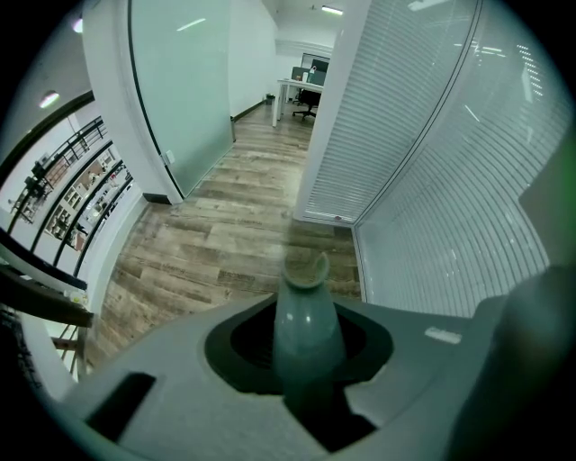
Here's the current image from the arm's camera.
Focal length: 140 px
The dustpan handle at (304, 315) sits 7.5 centimetres from the camera.
The estimated depth of the spot at pixel (268, 159) from the camera is 142.7 centimetres.
The depth of the spot at pixel (190, 203) is 94.8 centimetres.
The z-distance from the camera to the spot at pixel (366, 234) is 88.4 centimetres.
When the spot at pixel (402, 145) and the spot at pixel (252, 164) are compared by distance to the camera, the closer is the spot at pixel (402, 145).
